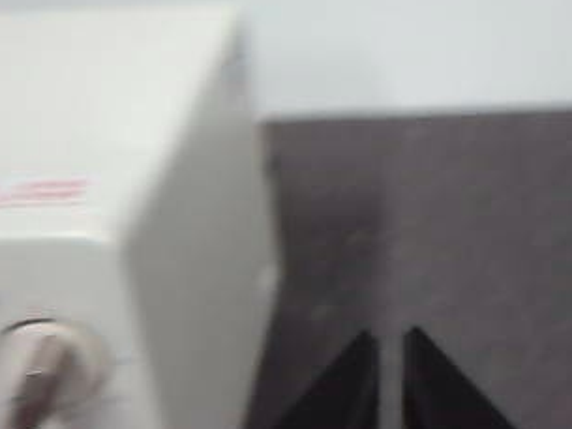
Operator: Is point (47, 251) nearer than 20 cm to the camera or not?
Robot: no
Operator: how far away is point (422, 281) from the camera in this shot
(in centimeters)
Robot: It's about 55.5 cm away.
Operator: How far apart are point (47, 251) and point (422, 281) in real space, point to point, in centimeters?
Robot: Roughly 32.4 cm in a straight line.
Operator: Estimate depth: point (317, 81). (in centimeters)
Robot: Maybe 76.1 cm.
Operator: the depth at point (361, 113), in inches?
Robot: Approximately 30.3 in.
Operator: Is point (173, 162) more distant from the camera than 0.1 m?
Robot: yes
